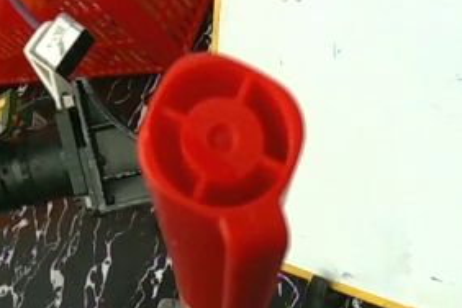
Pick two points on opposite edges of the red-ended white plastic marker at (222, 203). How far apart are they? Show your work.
True size: about 1.4 cm
Edge pixels: (151, 193), (282, 212)
Apparent size = sqrt((282 - 151)^2 + (212 - 193)^2) = 132 px
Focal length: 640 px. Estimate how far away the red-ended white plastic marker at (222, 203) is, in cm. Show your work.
Distance from the camera = focal length * true size / apparent size = 640 * 1.4 / 132 = 6.8 cm
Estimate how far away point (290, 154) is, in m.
0.068
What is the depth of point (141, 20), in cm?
59.1
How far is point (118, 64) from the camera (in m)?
0.681
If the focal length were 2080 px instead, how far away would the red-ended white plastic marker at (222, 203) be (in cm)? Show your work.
Distance from the camera = focal length * true size / apparent size = 2080 * 1.4 / 132 = 22.1 cm
